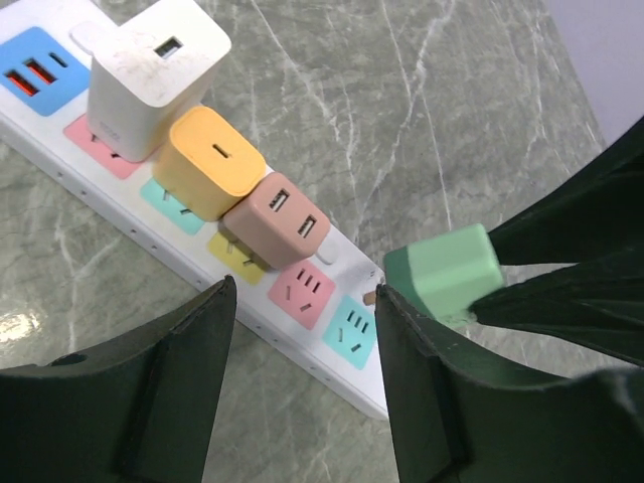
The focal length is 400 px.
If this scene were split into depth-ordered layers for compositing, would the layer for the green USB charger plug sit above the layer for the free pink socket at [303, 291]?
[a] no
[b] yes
[b] yes
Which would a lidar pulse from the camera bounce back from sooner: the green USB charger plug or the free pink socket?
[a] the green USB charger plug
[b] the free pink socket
[a] the green USB charger plug
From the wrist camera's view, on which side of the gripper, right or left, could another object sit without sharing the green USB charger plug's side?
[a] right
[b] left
[b] left
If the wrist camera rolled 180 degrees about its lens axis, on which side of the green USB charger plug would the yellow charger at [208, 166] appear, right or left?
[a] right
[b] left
[a] right
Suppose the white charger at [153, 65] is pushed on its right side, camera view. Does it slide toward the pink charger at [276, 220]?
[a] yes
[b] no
[b] no
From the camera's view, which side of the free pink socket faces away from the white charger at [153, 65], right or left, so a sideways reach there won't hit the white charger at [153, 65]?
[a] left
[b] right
[b] right
